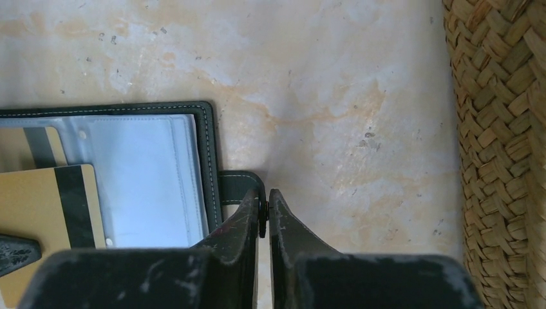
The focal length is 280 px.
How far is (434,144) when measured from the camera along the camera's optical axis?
14.8 cm

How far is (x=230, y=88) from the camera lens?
14.9 cm

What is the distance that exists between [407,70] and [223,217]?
13.1 centimetres

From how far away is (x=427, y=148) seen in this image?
5.87 inches

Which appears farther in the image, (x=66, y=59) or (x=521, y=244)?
(x=66, y=59)

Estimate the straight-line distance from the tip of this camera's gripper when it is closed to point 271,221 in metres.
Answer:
0.05

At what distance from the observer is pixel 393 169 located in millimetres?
154

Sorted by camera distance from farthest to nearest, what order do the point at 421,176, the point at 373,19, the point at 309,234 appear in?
1. the point at 421,176
2. the point at 373,19
3. the point at 309,234

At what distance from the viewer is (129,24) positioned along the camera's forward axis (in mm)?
144

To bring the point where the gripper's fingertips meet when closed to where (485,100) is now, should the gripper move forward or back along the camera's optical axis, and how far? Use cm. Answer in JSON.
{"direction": "back", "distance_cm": 4.3}

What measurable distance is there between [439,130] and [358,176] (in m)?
0.05

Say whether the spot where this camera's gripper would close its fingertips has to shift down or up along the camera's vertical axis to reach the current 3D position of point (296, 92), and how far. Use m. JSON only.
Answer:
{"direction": "up", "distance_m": 0.054}

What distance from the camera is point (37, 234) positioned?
162mm

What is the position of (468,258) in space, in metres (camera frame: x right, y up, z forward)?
(0.105, -0.055, 0.148)

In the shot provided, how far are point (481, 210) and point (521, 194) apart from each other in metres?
0.03

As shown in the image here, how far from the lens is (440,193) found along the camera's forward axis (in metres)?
0.16

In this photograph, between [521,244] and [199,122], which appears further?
[199,122]

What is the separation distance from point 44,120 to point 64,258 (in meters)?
0.17

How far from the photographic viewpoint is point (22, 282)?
160 mm

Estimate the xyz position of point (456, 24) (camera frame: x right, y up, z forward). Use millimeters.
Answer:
(75, 54, 112)

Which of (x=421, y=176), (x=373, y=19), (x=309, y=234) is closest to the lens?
(x=309, y=234)

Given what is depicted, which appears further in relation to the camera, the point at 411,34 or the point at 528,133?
the point at 411,34

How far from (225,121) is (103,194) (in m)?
0.09

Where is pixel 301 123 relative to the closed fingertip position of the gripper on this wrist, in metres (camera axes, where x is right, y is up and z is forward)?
(0.019, 0.038, 0.002)

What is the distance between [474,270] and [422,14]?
0.430 ft

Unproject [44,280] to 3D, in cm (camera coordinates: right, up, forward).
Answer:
(-2.6, -1.4, 3.1)

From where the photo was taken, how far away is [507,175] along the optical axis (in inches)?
4.10
